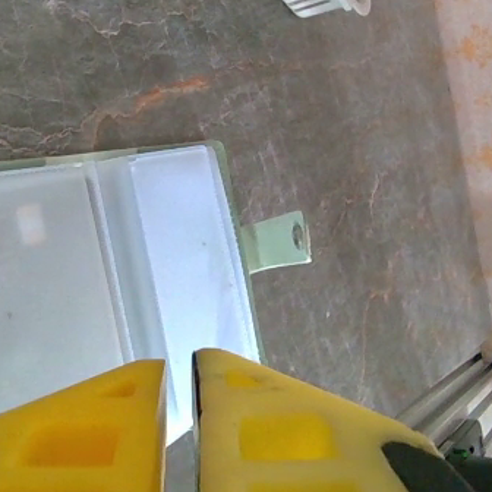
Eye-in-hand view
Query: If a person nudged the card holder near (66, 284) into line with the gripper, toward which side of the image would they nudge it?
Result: right
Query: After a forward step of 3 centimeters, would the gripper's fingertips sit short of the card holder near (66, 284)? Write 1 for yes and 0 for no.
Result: 1
